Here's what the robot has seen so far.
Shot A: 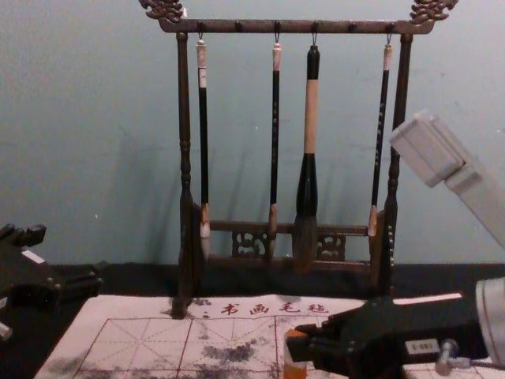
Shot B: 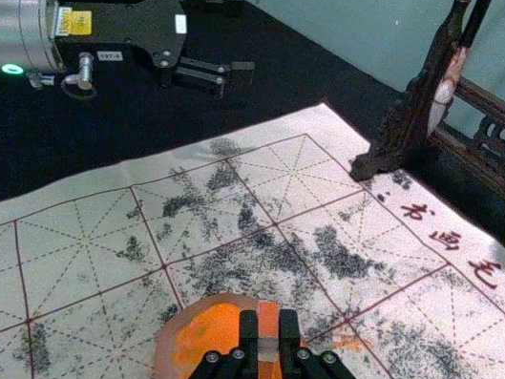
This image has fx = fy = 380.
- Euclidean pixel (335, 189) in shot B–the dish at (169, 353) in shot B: 20.7 centimeters
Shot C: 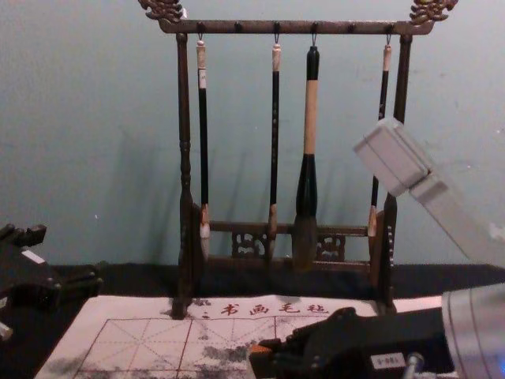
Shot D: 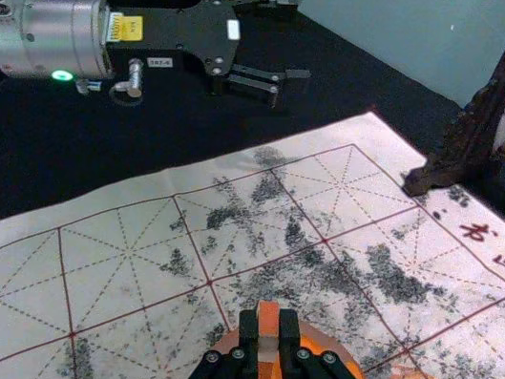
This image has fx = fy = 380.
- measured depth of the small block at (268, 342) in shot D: 15.5 centimeters
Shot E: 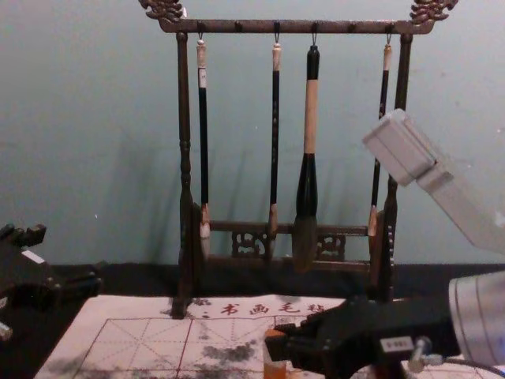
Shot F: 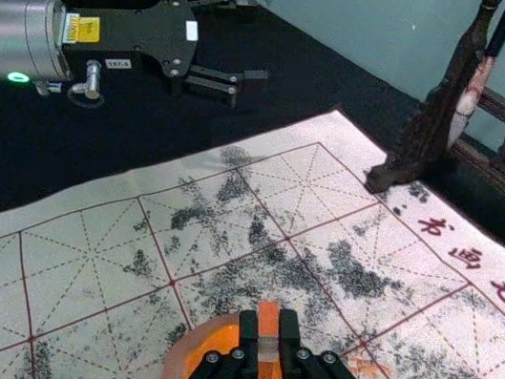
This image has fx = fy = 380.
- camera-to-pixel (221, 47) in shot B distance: 58.2 centimeters
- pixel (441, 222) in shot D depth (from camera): 31.4 centimeters
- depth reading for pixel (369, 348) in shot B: 24.2 centimeters
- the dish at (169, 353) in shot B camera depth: 22.5 centimeters
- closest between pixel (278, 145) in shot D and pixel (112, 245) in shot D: pixel (112, 245) in shot D
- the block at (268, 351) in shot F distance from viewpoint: 15.4 centimeters
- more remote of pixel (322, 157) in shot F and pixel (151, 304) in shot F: pixel (322, 157) in shot F
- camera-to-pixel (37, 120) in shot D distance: 43.0 centimeters
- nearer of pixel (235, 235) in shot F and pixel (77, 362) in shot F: pixel (77, 362) in shot F
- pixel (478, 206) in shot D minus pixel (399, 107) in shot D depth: -12.0 centimeters
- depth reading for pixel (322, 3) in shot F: 57.2 centimeters
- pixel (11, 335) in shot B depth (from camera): 24.4 centimeters
